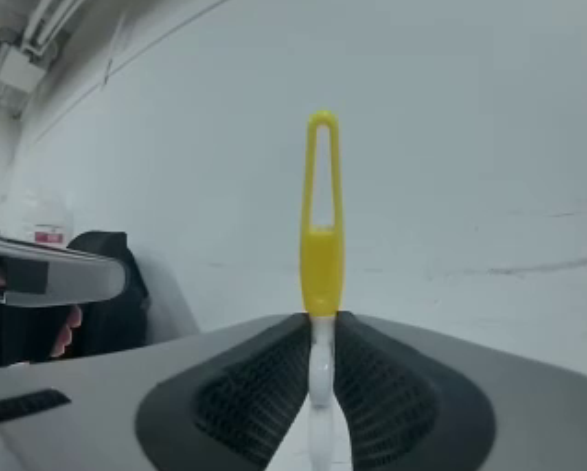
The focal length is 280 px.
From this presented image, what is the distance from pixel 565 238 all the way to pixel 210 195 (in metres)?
0.957

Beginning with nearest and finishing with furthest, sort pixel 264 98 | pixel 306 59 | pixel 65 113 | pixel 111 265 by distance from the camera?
pixel 111 265 → pixel 306 59 → pixel 264 98 → pixel 65 113

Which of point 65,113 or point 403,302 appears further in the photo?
point 65,113

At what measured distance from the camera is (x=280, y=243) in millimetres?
752

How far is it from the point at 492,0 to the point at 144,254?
145.4 cm

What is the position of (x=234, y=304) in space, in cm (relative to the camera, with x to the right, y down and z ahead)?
(-17.1, 20.3, 82.5)

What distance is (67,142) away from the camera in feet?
6.014

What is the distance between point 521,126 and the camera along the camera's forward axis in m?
0.453

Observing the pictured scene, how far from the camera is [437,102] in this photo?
549 millimetres

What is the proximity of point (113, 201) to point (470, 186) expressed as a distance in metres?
1.466

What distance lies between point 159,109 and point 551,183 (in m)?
1.423

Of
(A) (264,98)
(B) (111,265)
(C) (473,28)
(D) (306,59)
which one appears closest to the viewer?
(B) (111,265)

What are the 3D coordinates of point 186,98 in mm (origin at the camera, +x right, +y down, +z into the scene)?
(-454, -545, 1026)

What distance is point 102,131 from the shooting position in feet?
4.778

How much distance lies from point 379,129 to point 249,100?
46.8 centimetres

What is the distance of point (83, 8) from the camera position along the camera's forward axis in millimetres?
2037

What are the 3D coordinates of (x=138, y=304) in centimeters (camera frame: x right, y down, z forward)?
(-46.4, 22.0, 81.1)

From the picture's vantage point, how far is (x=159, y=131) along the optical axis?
110.2 cm

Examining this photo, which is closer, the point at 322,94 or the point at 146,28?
the point at 322,94

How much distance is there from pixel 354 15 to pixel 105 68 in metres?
1.870

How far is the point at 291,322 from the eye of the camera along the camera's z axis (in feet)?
0.364

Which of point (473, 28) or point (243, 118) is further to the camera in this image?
point (243, 118)

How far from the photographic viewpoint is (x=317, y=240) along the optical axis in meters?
0.110
